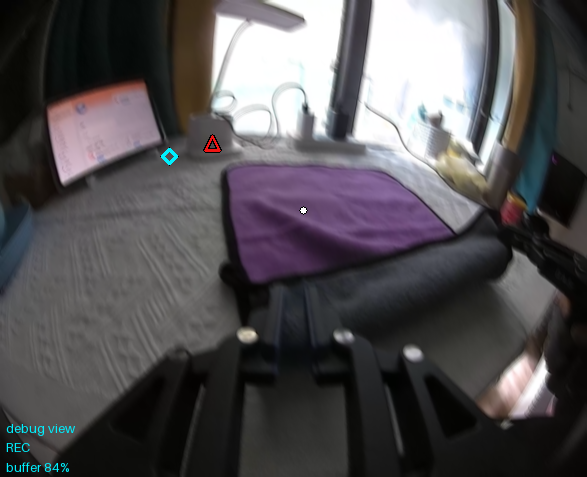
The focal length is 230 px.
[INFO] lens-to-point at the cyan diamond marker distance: 14.5 inches
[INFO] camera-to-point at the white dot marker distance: 9.8 inches
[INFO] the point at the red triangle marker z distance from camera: 15.3 inches
